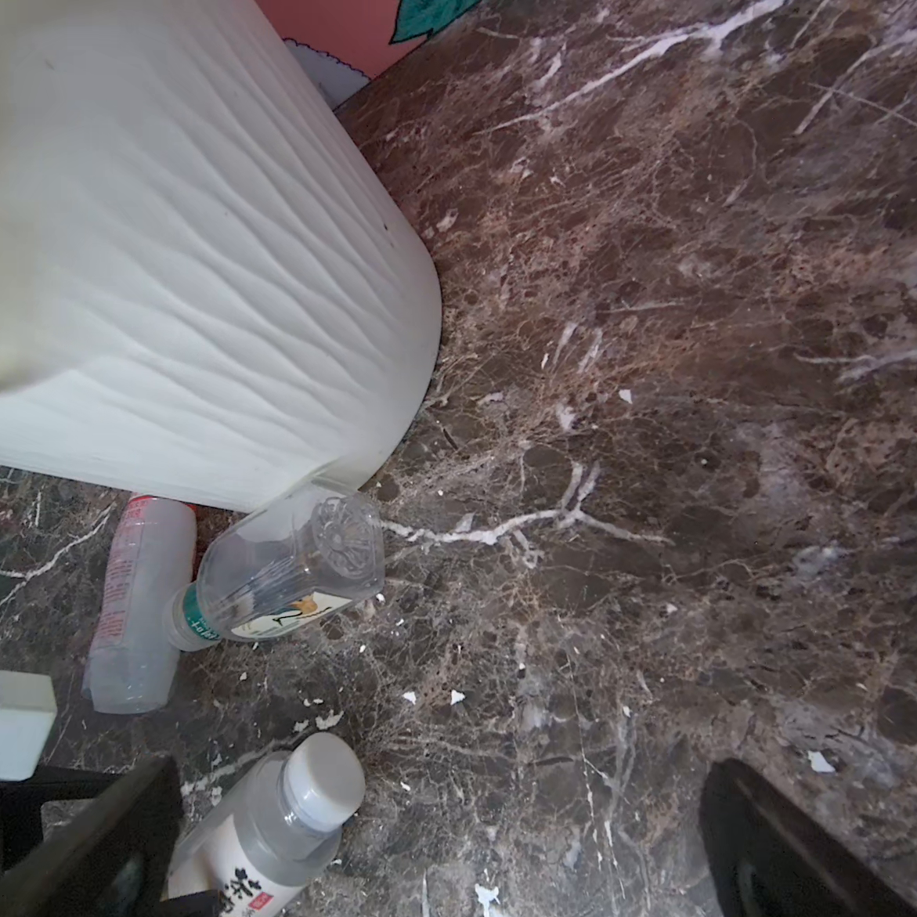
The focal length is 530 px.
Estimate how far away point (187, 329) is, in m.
0.20
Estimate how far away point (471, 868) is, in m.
0.24
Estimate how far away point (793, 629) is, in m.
0.20
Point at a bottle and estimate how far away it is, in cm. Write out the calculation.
Position in the image: (263, 843)
Opposite edges: (217, 889), (353, 753)
Apparent size = √((353 - 217)² + (889 - 753)²) = 192 px
Actual size ≈ 8.6 cm
Distance = focal length × actual size / apparent size = 530 × 8.6 / 192 = 23.7 cm
